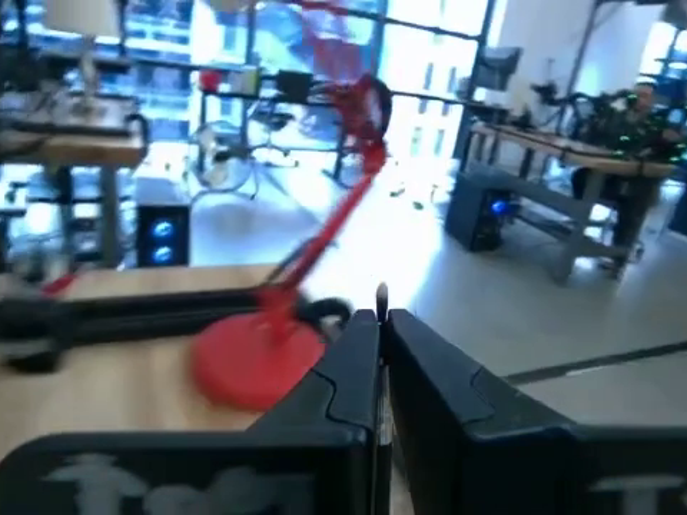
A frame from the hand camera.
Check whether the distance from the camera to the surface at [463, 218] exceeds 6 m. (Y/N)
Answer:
N
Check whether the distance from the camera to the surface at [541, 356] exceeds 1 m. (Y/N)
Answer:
Y
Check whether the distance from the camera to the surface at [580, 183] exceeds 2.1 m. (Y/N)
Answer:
Y
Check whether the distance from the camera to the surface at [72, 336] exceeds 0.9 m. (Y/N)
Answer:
N
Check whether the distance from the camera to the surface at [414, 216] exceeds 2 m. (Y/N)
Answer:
Y
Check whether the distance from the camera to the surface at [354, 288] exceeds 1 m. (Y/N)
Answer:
Y
